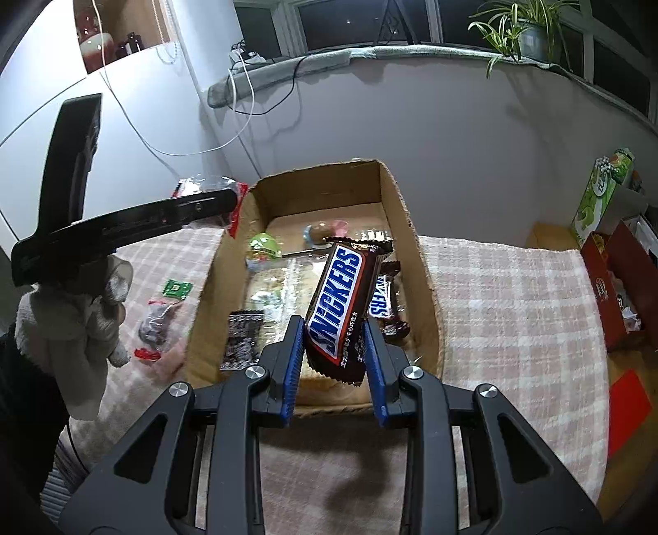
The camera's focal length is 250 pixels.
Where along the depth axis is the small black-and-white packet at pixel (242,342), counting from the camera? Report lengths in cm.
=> 15.8 cm.
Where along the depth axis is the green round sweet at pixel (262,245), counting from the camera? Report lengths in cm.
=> 26.3 cm.
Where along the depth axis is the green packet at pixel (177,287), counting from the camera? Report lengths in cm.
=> 28.1 cm.
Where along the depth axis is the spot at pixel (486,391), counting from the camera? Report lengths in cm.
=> 6.3 cm.
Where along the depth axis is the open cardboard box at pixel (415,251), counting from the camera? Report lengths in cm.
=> 18.1 cm.
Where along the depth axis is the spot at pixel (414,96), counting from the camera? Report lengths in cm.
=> 44.6 cm.
